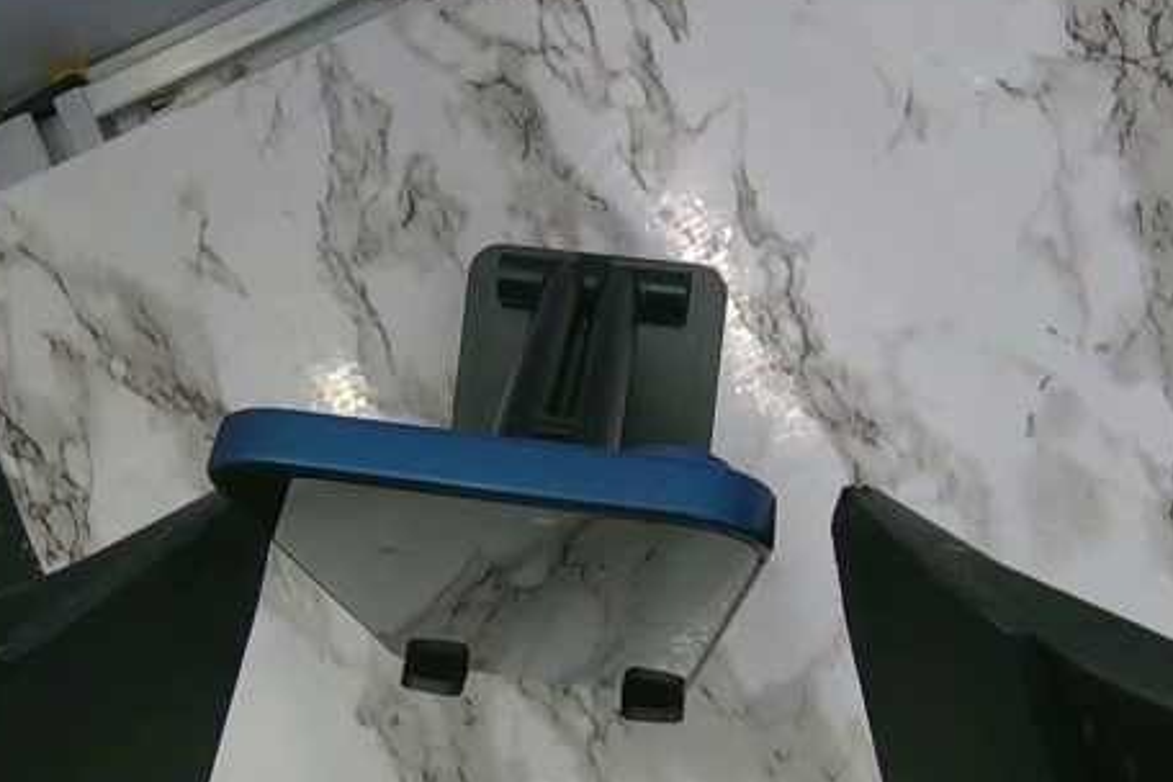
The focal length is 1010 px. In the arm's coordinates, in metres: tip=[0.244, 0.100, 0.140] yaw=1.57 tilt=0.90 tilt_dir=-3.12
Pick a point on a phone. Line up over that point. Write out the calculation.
Phone: at (495, 490)
Where the gripper would land: (547, 514)
Gap right in the picture: about -0.003 m
Gap up in the picture: about 0.007 m
Picture right, in the arm's axes = (cos(yaw), sin(yaw)) = (cos(1.57), sin(1.57)) = (0.001, 1.000)
Picture up, in the arm's axes = (-sin(yaw), cos(yaw)) = (-1.000, 0.001)
Move = gap right * picture right + gap up * picture up = -0.003 * (0.001, 1.000) + 0.007 * (-1.000, 0.001) = (-0.007, -0.003) m
Goal = tip + move = (0.244, 0.100) + (-0.007, -0.003) = (0.237, 0.097) m
Distance to move = sqrt((-0.007)^2 + (-0.003)^2) = 0.008 m
Lined up already (within 0.02 m)? 0.008 < 0.02, so yes
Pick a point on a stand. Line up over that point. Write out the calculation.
Stand: at (592, 330)
Where the gripper would land: (547, 514)
Gap right in the picture: about 0.003 m
Gap up in the picture: about 0.035 m
Picture right, in the arm's axes = (cos(yaw), sin(yaw)) = (cos(1.57), sin(1.57)) = (0.001, 1.000)
Picture up, in the arm's axes = (-sin(yaw), cos(yaw)) = (-1.000, 0.001)
Move = gap right * picture right + gap up * picture up = 0.003 * (0.001, 1.000) + 0.035 * (-1.000, 0.001) = (-0.035, 0.003) m
Goal = tip + move = (0.244, 0.100) + (-0.035, 0.003) = (0.209, 0.103) m
Distance to move = sqrt((-0.035)^2 + 0.003^2) = 0.035 m
Lined up already (within 0.02 m)? 0.035 >= 0.02, so no
